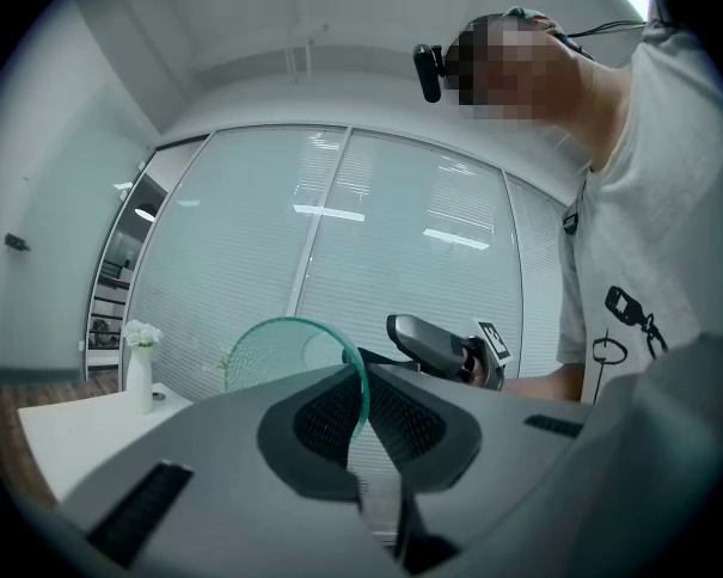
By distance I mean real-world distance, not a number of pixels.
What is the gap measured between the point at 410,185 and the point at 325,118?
2.396ft

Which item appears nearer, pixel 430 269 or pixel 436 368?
pixel 436 368

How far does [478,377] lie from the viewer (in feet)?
0.488

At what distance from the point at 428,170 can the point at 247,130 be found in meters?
1.250

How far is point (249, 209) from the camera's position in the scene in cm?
76.6

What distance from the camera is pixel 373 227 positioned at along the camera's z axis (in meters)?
0.779

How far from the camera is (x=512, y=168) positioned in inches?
36.34

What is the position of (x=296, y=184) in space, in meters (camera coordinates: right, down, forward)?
(-0.327, -0.526, 0.801)

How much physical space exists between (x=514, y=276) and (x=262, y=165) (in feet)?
4.950

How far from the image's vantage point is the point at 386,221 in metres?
0.787

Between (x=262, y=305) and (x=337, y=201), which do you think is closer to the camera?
(x=262, y=305)

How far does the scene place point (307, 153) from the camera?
84.3 cm

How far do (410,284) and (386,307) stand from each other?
14.1 cm

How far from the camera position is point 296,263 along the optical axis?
0.726 meters

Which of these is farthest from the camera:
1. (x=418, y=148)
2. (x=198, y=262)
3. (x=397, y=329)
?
(x=418, y=148)

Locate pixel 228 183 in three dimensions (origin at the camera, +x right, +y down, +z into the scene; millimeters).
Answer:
(-754, -591, 792)

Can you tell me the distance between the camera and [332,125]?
87.8 centimetres

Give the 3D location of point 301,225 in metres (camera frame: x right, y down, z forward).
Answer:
(-0.269, -0.286, 0.760)

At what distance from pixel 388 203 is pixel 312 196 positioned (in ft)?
1.216

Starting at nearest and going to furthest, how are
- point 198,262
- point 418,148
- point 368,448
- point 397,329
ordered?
point 397,329 → point 368,448 → point 198,262 → point 418,148

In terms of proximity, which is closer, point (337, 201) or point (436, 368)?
point (436, 368)

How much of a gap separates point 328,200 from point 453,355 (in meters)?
0.843

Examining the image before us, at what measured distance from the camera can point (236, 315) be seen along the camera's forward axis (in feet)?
2.208
